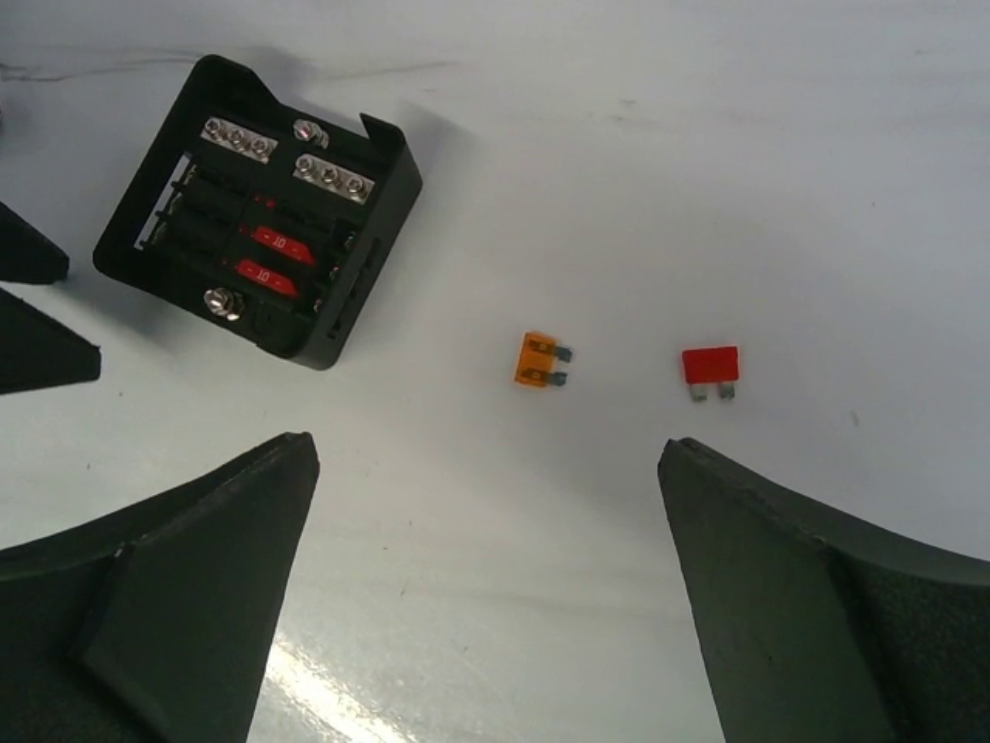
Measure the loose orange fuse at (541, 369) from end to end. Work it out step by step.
Real span ≈ 1.9 cm
Opposite edges: (538, 388), (549, 337)
Apparent span = √((549 − 538)² + (388 − 337)²) = 52 px
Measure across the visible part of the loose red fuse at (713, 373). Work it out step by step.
Real span ≈ 1.9 cm
Opposite edges: (684, 376), (738, 371)
Apparent span = √((738 − 684)² + (376 − 371)²) = 54 px
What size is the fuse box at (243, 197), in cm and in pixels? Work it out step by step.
Real span ≈ 9.2 cm
Opposite edges: (147, 152), (382, 263)
Apparent span = √((382 − 147)² + (263 − 152)²) = 260 px
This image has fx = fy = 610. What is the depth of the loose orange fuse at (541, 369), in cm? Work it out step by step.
Depth = focal length × real span / apparent span = 610 × 1.9 / 52 = 22.3 cm
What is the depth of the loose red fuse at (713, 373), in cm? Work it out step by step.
Depth = focal length × real span / apparent span = 610 × 1.9 / 54 = 21.5 cm
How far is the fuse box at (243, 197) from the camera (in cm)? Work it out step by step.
Depth = focal length × real span / apparent span = 610 × 9.2 / 260 = 21.6 cm
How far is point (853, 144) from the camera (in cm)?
22.5
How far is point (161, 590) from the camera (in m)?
0.085
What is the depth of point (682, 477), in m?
0.132
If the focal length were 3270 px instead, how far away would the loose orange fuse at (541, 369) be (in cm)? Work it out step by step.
Depth = focal length × real span / apparent span = 3270 × 1.9 / 52 = 119.5 cm
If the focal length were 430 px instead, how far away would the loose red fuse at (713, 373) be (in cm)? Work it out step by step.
Depth = focal length × real span / apparent span = 430 × 1.9 / 54 = 15.1 cm
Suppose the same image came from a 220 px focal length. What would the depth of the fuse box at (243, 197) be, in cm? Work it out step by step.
Depth = focal length × real span / apparent span = 220 × 9.2 / 260 = 7.8 cm
